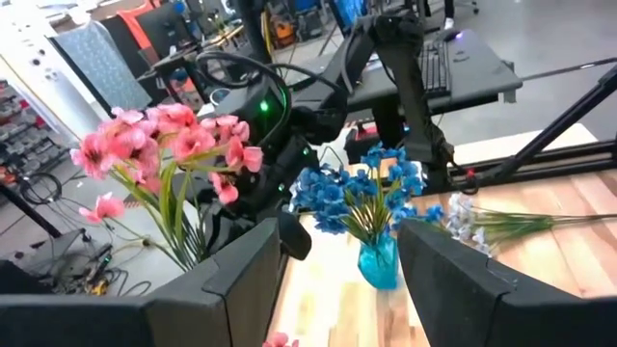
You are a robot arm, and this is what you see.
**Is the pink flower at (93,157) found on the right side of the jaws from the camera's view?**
no

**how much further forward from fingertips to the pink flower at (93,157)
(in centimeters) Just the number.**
11.6

